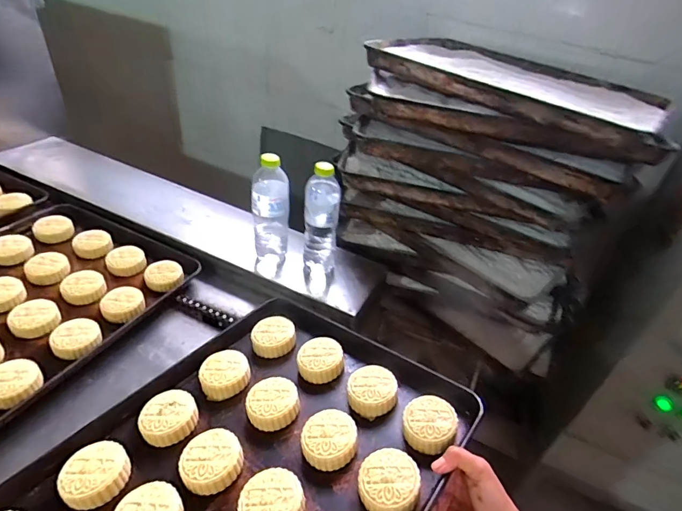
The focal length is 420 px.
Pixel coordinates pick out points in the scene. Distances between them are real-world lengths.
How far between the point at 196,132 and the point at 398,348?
1182 millimetres

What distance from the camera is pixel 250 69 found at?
149.1 cm

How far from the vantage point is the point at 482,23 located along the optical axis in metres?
1.131

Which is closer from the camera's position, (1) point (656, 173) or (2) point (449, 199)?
(2) point (449, 199)

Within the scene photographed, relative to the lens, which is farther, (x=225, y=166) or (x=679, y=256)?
(x=225, y=166)

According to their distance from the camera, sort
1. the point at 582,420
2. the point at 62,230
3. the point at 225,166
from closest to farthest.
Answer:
the point at 62,230 < the point at 582,420 < the point at 225,166

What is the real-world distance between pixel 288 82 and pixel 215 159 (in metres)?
0.540

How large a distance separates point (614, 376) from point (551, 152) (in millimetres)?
589

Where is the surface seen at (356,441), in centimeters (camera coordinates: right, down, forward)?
(2.0, 22.5, 50.4)

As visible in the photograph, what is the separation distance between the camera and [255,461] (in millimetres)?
518

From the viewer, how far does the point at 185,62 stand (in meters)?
1.610

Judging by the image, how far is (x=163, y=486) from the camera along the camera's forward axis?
1.556ft

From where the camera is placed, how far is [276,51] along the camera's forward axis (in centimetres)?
140.5

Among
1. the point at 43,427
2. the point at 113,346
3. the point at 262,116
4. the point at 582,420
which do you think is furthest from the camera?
the point at 262,116

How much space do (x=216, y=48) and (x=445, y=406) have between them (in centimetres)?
148.5

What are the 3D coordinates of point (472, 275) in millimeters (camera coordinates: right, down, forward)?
(297, 44, 918)

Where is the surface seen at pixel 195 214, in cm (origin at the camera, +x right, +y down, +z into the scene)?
(-33.5, -9.5, 99.6)

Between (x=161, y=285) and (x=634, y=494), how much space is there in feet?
4.480

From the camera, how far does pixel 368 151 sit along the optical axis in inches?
33.12

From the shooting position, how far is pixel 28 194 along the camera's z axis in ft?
3.275

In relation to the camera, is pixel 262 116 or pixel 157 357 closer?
pixel 157 357

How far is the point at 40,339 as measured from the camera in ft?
2.363

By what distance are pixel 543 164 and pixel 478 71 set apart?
0.312 metres
